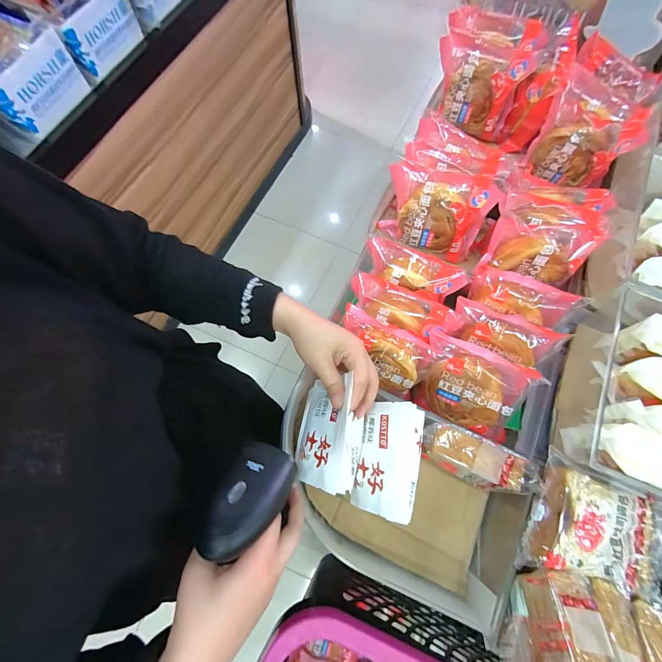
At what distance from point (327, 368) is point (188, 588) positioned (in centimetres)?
20.5

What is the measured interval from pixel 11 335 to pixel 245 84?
1505mm

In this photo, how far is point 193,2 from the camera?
0.959 meters

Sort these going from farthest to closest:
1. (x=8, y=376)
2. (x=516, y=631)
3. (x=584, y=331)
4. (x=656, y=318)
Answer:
(x=584, y=331), (x=656, y=318), (x=516, y=631), (x=8, y=376)

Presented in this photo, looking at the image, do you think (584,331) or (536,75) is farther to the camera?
(536,75)

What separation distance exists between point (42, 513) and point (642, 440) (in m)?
0.466

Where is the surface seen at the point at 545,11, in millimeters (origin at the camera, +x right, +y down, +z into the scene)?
(315, -462, 469)

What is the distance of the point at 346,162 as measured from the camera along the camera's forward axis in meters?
1.676

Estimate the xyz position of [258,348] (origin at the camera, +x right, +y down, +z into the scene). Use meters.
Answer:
(-0.288, 0.078, 1.301)

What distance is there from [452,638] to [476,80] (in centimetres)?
94.9

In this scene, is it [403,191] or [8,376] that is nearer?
[8,376]

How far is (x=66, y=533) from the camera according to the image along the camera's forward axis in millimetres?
188

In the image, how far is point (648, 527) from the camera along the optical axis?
290mm

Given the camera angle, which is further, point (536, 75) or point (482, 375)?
point (536, 75)

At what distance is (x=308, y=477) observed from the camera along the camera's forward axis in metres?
0.311

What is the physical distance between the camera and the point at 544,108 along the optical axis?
47.1 cm

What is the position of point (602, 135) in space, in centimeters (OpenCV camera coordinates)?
(37.4, -26.5, 42.8)

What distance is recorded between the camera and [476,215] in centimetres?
42.3

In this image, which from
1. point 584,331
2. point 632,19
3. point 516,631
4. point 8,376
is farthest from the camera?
point 632,19

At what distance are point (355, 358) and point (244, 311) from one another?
12.4cm

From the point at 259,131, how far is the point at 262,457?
5.331ft

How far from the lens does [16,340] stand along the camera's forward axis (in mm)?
184

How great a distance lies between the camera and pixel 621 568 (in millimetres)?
279
